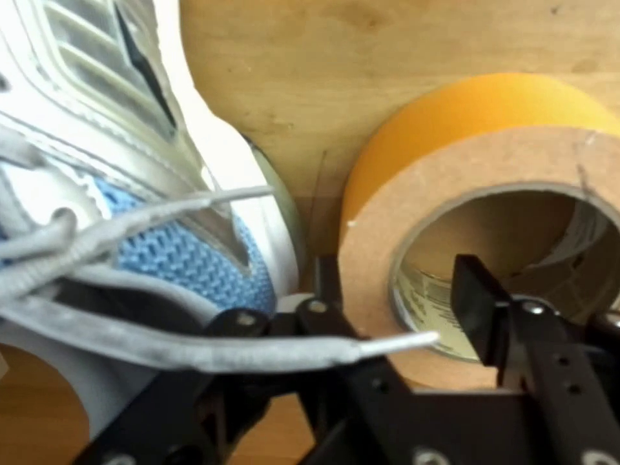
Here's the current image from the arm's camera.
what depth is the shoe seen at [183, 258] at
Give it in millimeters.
The depth of the shoe seen at [183, 258] is 120 mm.
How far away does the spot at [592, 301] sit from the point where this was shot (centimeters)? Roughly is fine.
The estimated depth of the spot at [592, 301] from the camera is 18 cm.
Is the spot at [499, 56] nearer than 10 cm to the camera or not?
no
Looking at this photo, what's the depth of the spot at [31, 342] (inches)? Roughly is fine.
In this image, the depth of the spot at [31, 342] is roughly 6 in.
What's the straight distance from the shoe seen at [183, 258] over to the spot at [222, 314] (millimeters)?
The estimated distance from the spot at [222, 314] to the shoe seen at [183, 258] is 17 mm.
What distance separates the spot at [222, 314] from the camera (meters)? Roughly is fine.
In this image, the depth of the spot at [222, 314] is roughly 0.12 m.
